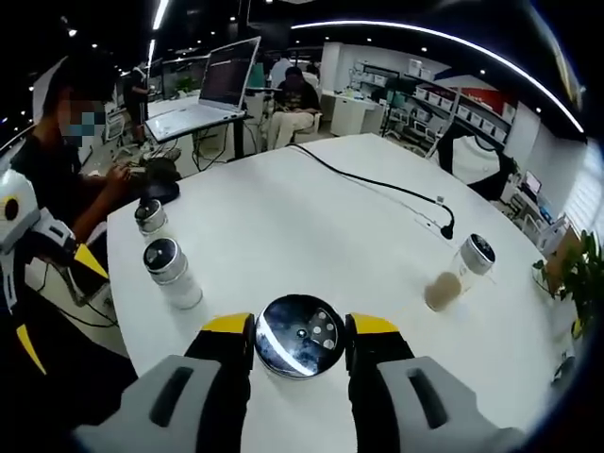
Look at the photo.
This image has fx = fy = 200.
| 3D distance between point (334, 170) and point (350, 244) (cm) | 26.9 |
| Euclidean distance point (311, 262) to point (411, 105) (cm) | 523.1 |
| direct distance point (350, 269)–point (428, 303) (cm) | 14.4 |
